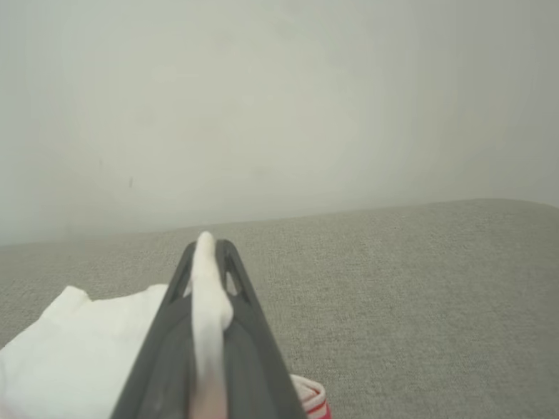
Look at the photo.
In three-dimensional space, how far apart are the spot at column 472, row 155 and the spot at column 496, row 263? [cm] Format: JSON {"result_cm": 24.7}
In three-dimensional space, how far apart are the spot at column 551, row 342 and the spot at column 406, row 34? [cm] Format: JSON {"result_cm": 34.0}
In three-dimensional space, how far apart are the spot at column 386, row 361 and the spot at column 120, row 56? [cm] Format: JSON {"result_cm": 41.7}
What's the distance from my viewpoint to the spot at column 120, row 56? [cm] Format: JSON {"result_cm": 40.3}
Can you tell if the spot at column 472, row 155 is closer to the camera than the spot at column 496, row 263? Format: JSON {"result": false}
